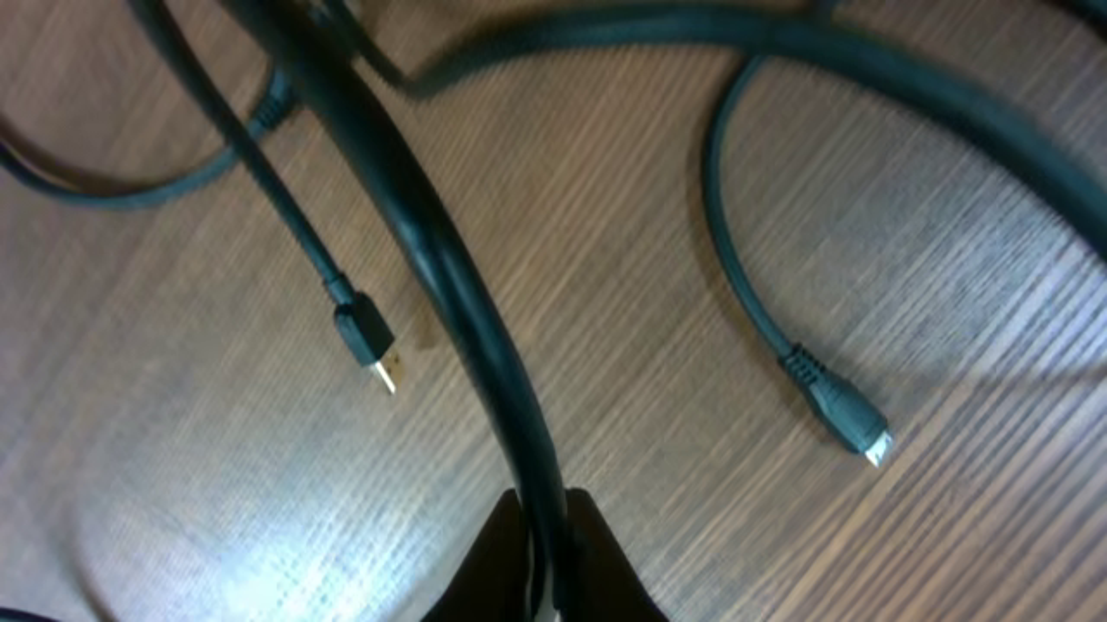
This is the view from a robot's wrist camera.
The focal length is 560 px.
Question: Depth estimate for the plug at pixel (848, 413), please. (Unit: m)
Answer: about 0.178 m

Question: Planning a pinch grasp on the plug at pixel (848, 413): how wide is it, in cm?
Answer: about 1.5 cm

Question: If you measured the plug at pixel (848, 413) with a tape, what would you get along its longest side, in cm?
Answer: about 4.5 cm

